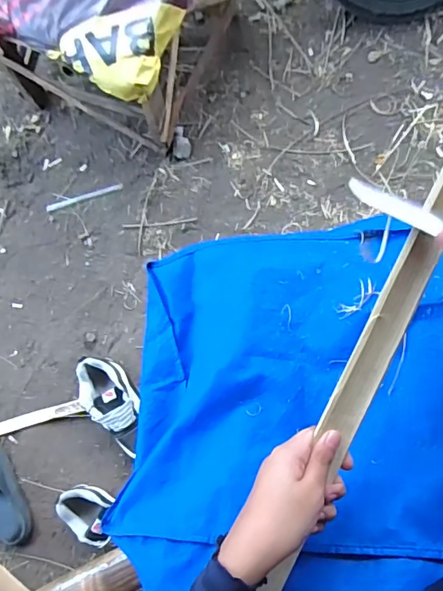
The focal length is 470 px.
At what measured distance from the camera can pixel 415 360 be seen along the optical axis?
1.382 ft

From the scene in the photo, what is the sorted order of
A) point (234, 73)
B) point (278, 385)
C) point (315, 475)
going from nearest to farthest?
1. point (315, 475)
2. point (278, 385)
3. point (234, 73)

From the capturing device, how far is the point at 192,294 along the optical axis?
58.6 centimetres

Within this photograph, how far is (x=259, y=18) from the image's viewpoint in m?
1.41

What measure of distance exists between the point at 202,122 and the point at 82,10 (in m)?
0.34

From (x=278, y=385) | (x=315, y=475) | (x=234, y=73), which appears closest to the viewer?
(x=315, y=475)

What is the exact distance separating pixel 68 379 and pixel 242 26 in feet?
3.34

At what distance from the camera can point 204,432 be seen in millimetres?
451

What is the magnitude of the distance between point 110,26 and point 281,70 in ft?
1.47

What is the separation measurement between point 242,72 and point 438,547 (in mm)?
1304

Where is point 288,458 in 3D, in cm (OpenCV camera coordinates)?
(5.1, 12.4, 32.6)

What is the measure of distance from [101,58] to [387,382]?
0.98 meters

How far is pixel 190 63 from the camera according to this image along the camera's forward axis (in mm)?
1409

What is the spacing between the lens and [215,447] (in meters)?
0.44

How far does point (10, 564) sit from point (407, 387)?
1.12 metres

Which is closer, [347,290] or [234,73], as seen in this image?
[347,290]

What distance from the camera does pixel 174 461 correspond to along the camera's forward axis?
0.45 m

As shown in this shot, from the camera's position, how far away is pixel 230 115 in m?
1.36

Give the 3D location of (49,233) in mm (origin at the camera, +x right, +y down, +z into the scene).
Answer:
(-453, -135, 1359)

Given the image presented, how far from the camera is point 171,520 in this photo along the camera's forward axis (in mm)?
420

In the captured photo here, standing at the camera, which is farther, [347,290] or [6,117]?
[6,117]

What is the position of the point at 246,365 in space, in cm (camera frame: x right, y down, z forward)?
(2.6, 7.6, 46.3)
